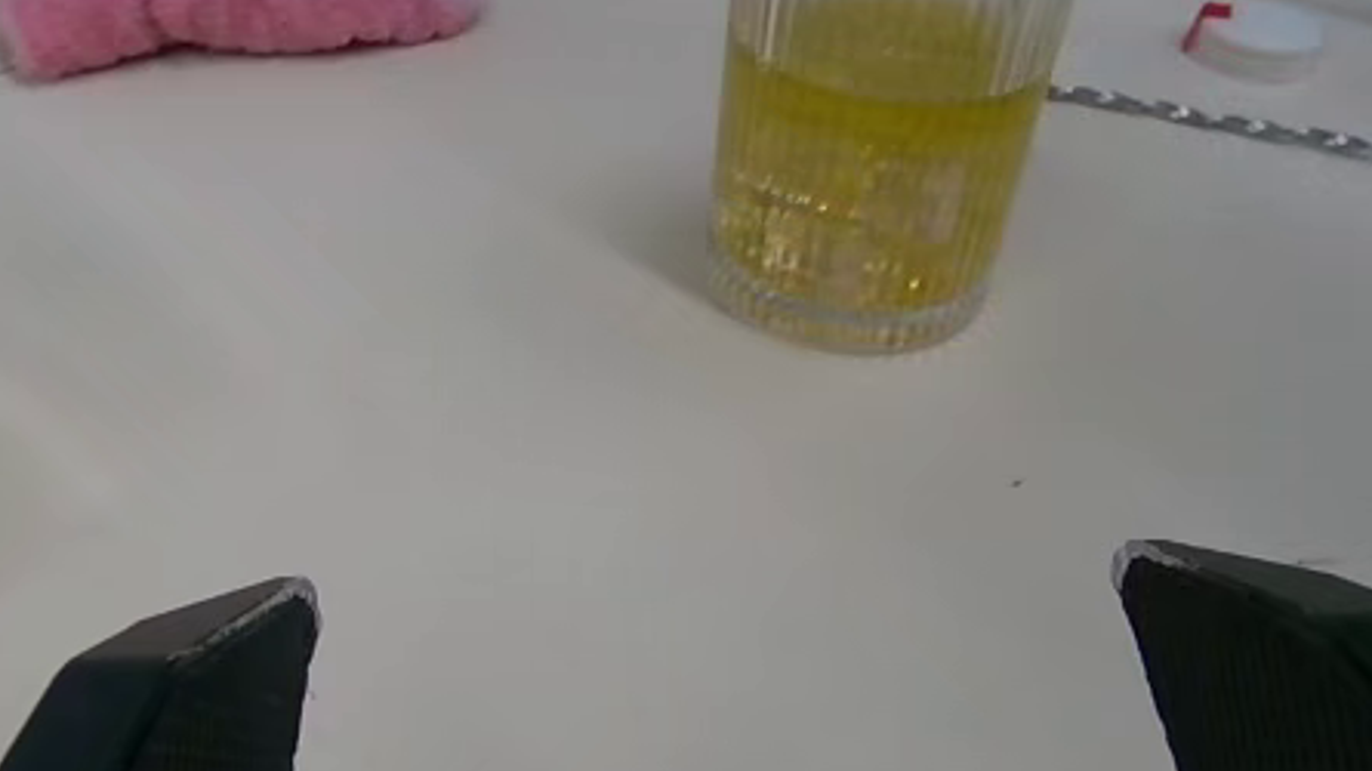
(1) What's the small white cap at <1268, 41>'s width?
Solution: 39 millimetres
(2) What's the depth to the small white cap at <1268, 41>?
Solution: 371 millimetres
